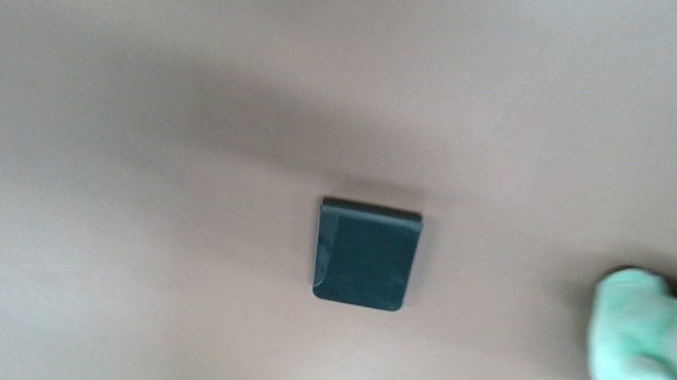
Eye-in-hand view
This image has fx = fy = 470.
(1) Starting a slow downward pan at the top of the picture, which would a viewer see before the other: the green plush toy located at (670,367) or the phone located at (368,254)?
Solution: the phone
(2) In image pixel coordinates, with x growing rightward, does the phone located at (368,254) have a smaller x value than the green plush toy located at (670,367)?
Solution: yes
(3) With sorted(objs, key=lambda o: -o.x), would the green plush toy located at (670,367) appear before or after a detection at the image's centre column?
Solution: before
